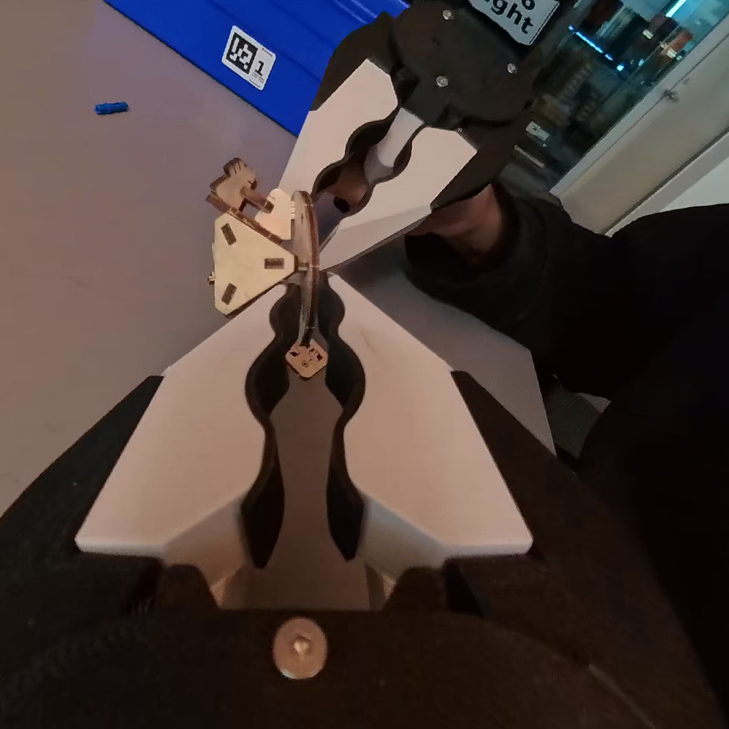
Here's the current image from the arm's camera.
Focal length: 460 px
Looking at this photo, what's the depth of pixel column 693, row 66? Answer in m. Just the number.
3.140

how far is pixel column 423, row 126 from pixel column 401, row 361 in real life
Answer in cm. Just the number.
16.6

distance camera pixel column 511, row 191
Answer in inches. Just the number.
135.7

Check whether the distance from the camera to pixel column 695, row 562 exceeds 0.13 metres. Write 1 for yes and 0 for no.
1

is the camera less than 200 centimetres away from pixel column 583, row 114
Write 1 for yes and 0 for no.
0

